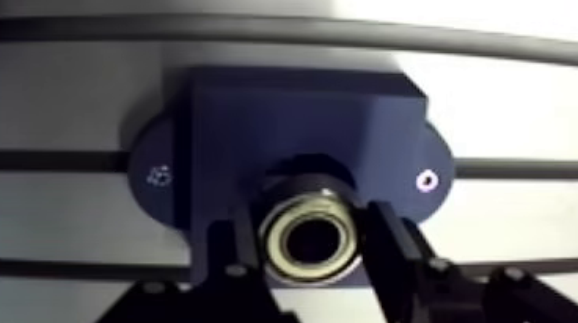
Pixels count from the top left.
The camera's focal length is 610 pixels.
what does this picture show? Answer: a black gripper holds a round metal bearing in front of a dark blue block with rounded tabs on its sides, on a pale surface with dark lines running across it.
Compare the surface at column 445, row 264 with the surface at column 41, row 206: which one is closer to the camera? Tell me briefly. Answer: The surface at column 445, row 264.
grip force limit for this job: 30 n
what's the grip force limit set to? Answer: 30 n
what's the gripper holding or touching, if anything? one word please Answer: bearing
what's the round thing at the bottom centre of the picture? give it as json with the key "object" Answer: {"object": "metal ring-shaped bearing"}
Which is farther from the spot the photo was taken from, the surface at column 134, row 225 or the housing located at column 307, row 127? Tell me briefly. Answer: Probably the surface at column 134, row 225.
